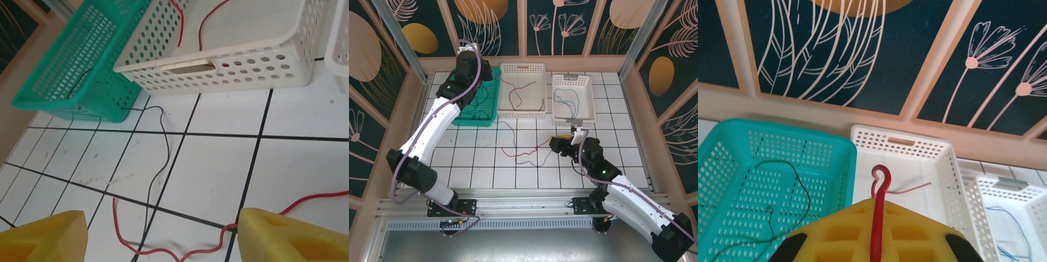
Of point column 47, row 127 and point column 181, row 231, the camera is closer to point column 181, row 231.
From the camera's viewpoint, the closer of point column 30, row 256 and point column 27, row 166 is point column 30, row 256.
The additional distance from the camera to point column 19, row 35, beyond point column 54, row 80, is seventeen centimetres.
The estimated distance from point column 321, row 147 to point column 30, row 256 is twenty-six centimetres.
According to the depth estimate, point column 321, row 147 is twenty-six centimetres from the camera.
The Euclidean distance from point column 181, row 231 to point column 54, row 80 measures forty-three centimetres.
